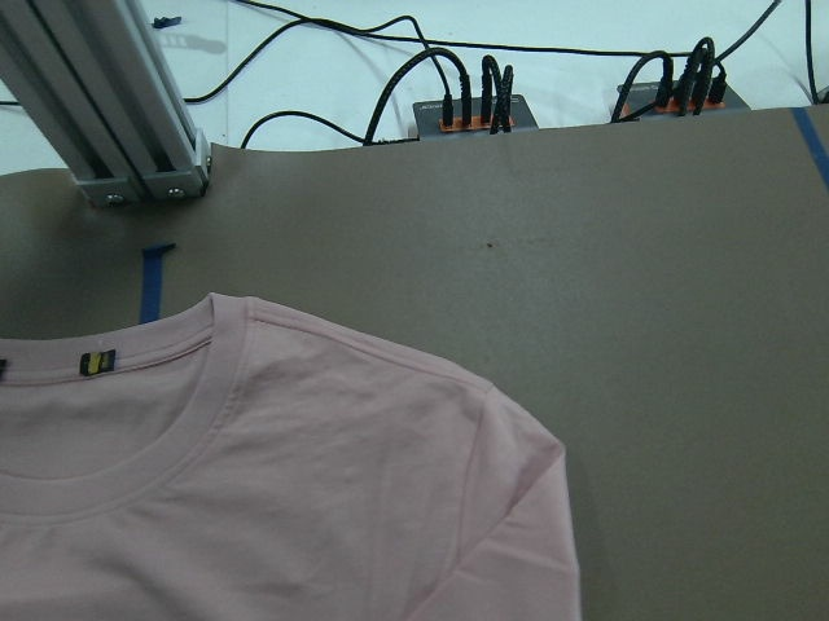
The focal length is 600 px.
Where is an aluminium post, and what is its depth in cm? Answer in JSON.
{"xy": [104, 117], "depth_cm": 28.6}
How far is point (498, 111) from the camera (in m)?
0.446
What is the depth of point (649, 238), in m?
0.343
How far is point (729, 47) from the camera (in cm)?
55.0
